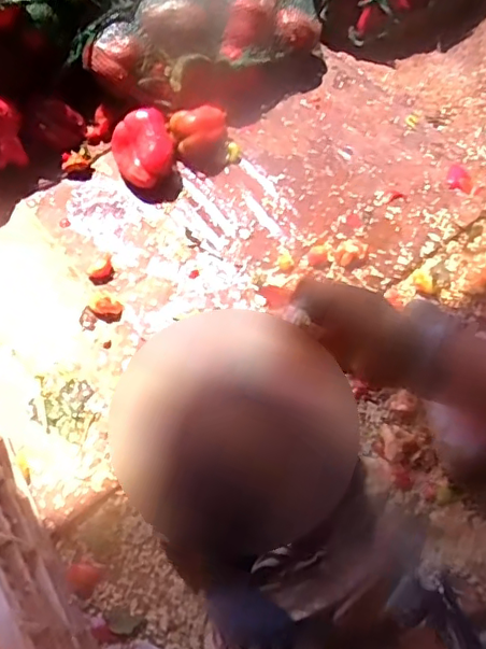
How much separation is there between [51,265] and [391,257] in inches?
20.69

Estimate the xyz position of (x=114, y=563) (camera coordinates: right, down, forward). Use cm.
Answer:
(-15.5, 28.2, 76.3)

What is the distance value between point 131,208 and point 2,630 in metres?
0.68

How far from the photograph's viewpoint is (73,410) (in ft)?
2.72

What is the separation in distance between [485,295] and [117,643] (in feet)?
2.20

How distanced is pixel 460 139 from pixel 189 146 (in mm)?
481

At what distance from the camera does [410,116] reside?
1104 millimetres

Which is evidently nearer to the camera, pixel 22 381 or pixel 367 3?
pixel 22 381

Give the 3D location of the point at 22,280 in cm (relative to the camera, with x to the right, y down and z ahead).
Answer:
(-34.2, -7.0, 94.6)

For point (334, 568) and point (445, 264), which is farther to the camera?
point (445, 264)

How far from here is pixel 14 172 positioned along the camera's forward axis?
988 millimetres

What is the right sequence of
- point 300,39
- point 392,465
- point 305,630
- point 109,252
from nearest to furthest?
point 305,630 → point 392,465 → point 109,252 → point 300,39

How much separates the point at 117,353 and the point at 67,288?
0.15 m

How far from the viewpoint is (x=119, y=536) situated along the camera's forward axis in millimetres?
775

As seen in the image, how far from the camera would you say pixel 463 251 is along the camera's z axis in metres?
0.97

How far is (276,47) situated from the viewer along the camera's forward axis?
1075 millimetres

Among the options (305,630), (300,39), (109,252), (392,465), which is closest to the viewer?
(305,630)

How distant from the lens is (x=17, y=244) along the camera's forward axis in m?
0.97

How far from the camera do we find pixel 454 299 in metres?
0.93

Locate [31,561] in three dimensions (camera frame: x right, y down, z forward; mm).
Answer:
(-211, 233, 633)

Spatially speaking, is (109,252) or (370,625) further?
(109,252)

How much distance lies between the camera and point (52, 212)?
991 mm

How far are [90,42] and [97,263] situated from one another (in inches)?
14.88
